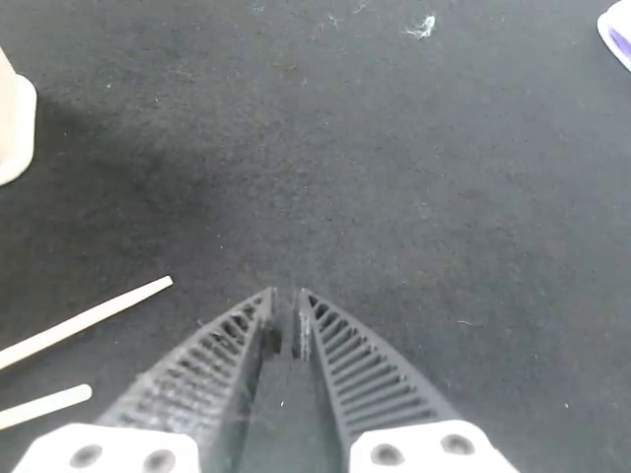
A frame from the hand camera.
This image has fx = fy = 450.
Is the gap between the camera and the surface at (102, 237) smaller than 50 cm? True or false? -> true
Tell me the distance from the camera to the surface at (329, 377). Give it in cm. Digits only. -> 10
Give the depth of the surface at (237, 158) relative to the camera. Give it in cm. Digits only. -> 22
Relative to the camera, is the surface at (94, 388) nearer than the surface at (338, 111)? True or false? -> true
